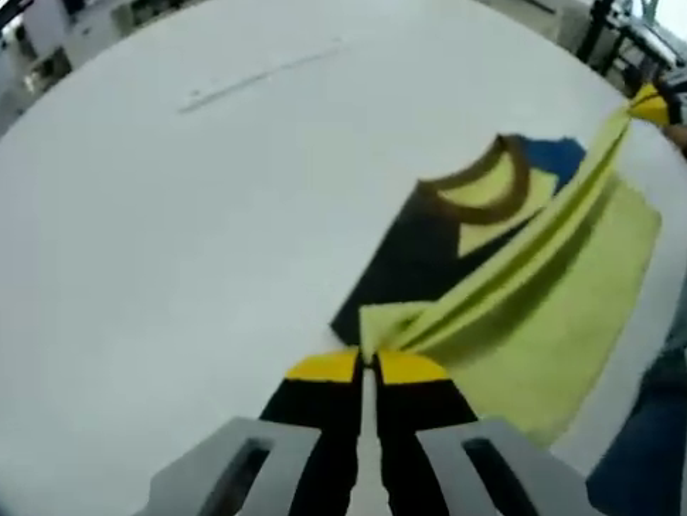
> Please tell me whether point [272, 55] or point [133, 224] is farther from the camera.
point [272, 55]
> I need to know which is nearer the camera, point [551, 61] or point [485, 224].
point [485, 224]
> When you look at this picture and think about how far things are from the camera, which would you say is nearer, point [237, 75] or point [251, 203]?
point [251, 203]
> How far back from the lens is the white tabletop at [155, 216] in millimeters? Number only.
248
> What's the range from the camera to point [441, 226] in millimeters? Number only.
230
